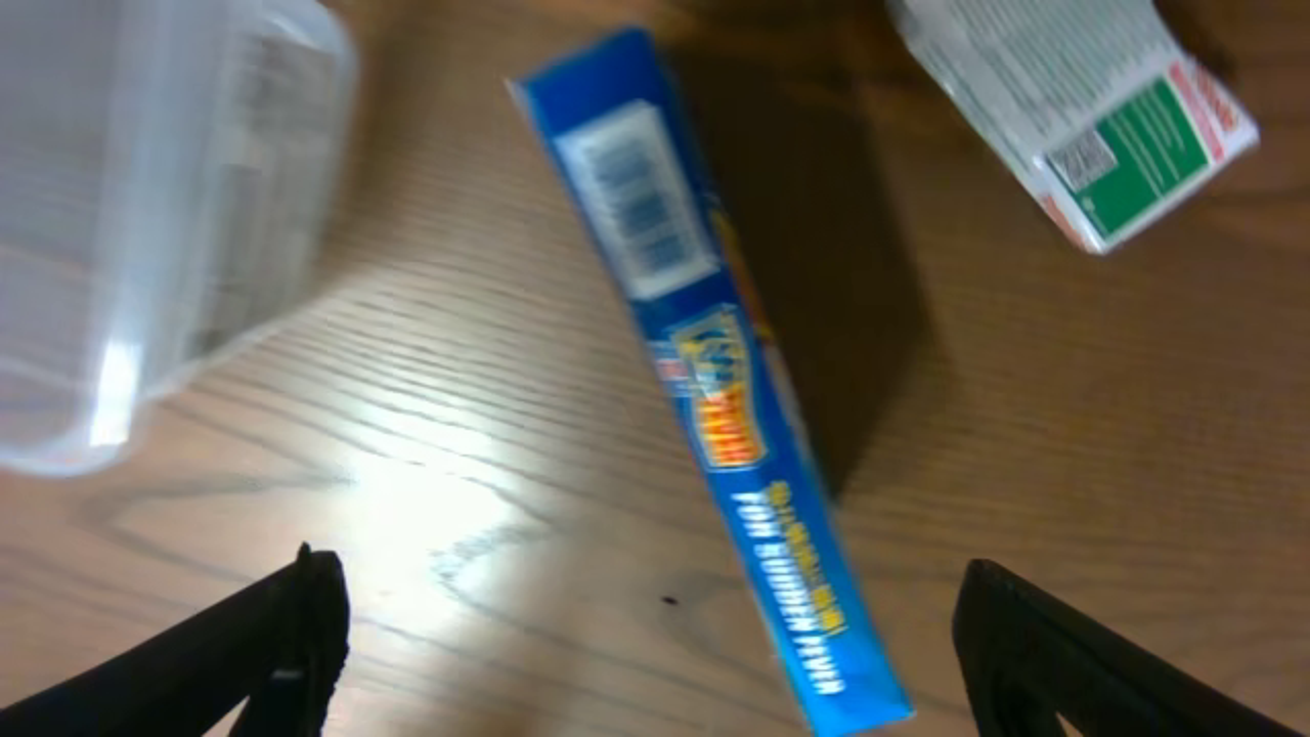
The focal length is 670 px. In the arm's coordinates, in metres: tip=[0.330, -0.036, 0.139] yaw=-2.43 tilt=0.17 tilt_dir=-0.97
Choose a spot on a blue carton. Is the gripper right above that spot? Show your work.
Blue carton: pixel (602, 109)
Spot straight below the gripper: (643, 354)
Error right in the picture ≈ -0.009 m
Error up in the picture ≈ 0.072 m
Picture right, in the arm's axes = (cos(yaw), sin(yaw)) = (cos(-2.43), sin(-2.43)) = (-0.757, -0.653)
Picture up, in the arm's axes = (-sin(yaw), cos(yaw)) = (0.653, -0.757)
Move = error right · picture right + error up · picture up = -0.009 · (-0.757, -0.653) + 0.072 · (0.653, -0.757) = (0.054, -0.049) m
Target = tip + move = (0.330, -0.036) + (0.054, -0.049) = (0.384, -0.085) m
Distance to move = √(0.054² + (-0.049)²) = 0.073 m
Lined up (within 0.02 m)? 0.073 ≥ 0.02, so no
